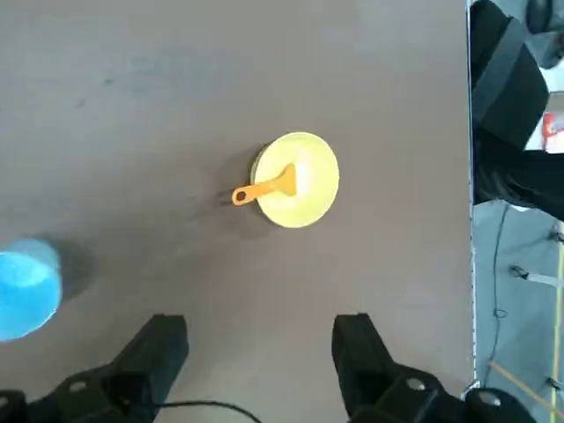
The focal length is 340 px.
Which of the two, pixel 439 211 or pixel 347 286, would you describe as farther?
pixel 439 211

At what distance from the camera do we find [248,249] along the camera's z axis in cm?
46.2

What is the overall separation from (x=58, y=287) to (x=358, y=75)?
44.2 centimetres

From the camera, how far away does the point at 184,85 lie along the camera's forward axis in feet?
1.25

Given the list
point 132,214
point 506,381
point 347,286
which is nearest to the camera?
point 132,214

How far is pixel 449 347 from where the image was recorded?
0.74 meters

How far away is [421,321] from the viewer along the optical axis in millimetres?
671

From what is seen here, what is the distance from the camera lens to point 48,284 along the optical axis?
0.35 m

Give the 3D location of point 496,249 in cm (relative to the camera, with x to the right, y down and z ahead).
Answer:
(130.5, 21.4, 208.4)

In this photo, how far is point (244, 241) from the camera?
0.46 m

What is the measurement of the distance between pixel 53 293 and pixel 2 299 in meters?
0.06

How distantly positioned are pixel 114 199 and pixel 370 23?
410mm

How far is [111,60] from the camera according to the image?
13.55 inches

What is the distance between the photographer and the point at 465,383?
802 millimetres

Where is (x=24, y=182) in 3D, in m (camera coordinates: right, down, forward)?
(-0.257, -0.032, 0.333)

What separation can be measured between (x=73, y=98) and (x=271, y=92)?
219 millimetres

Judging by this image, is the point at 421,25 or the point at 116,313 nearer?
the point at 116,313

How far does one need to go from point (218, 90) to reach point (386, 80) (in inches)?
10.16

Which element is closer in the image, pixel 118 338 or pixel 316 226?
pixel 118 338

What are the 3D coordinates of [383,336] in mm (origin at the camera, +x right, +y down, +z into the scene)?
(183, 224, 627)

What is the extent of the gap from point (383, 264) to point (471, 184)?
0.798 feet

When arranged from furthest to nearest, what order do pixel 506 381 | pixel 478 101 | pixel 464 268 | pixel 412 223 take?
pixel 506 381
pixel 478 101
pixel 464 268
pixel 412 223

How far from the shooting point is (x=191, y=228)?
1.378ft
